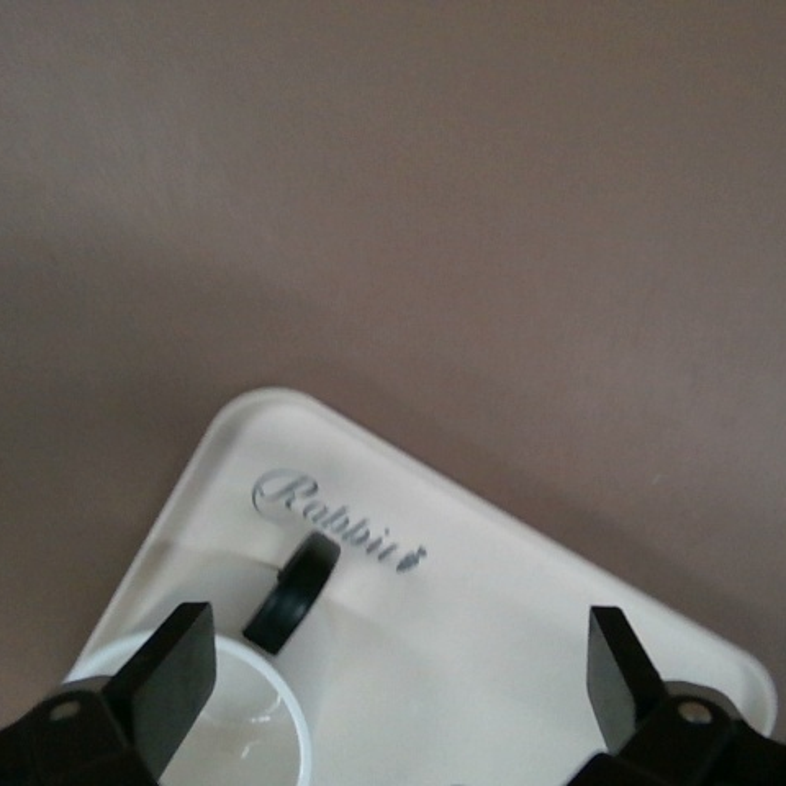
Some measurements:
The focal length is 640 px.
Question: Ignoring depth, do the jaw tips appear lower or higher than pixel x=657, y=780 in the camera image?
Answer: The jaw tips are higher in the camera image.

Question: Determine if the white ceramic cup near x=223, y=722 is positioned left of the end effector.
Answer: Yes

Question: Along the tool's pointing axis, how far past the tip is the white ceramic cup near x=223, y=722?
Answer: 13.3 cm along the approach axis.

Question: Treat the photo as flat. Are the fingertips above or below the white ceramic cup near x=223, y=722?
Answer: In the photo, the fingertips are above the white ceramic cup near x=223, y=722.

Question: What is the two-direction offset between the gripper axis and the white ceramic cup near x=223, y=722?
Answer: You'd move 9.6 cm left and 10.7 cm down.

